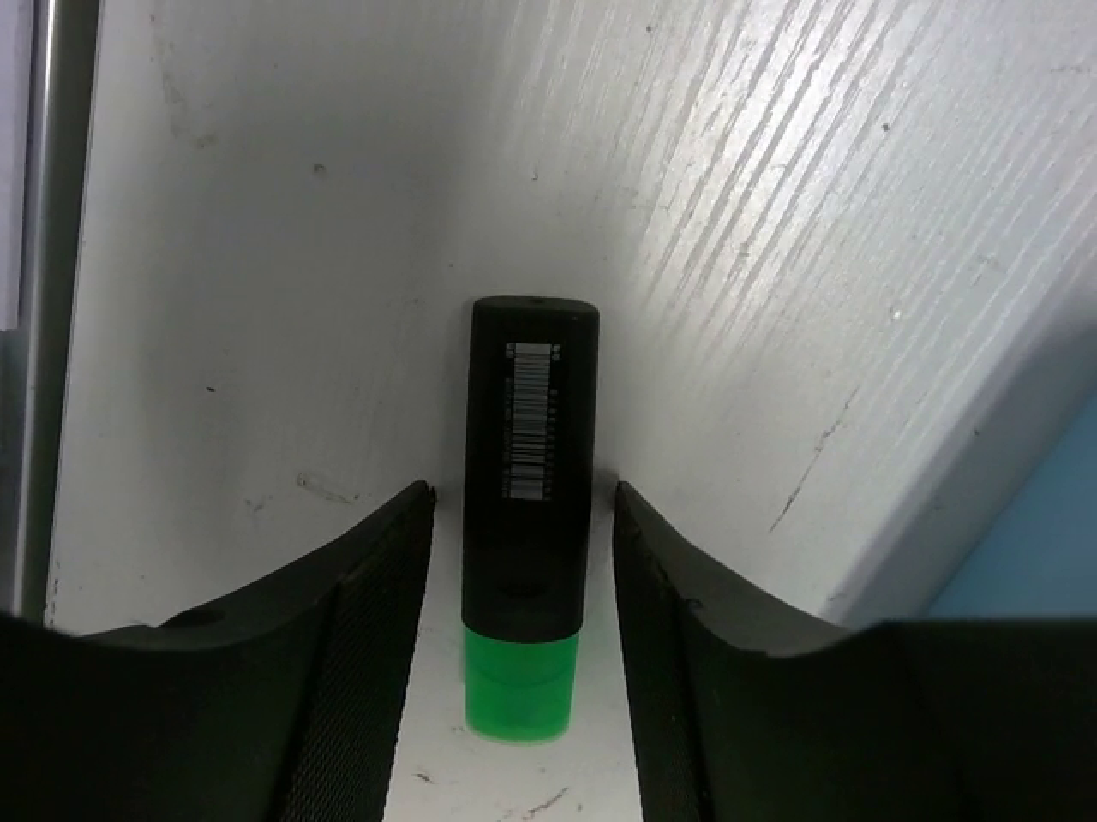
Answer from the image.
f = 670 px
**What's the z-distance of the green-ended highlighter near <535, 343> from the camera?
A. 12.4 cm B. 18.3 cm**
A

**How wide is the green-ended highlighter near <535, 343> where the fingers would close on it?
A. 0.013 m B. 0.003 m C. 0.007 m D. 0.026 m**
D

